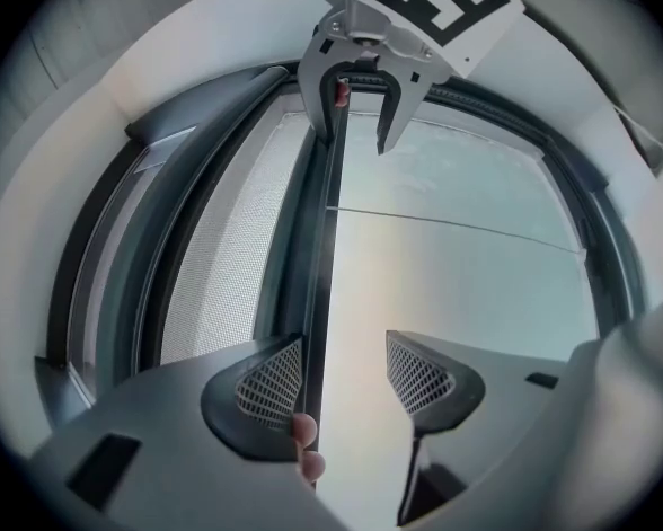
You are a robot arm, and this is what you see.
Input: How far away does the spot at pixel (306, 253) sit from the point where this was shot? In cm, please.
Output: 12.8
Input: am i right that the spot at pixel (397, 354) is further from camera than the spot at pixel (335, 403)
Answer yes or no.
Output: no
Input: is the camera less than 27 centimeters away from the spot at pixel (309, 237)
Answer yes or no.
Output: yes
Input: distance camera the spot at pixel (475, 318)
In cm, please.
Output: 16.2
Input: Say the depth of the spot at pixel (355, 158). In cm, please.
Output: 25.6
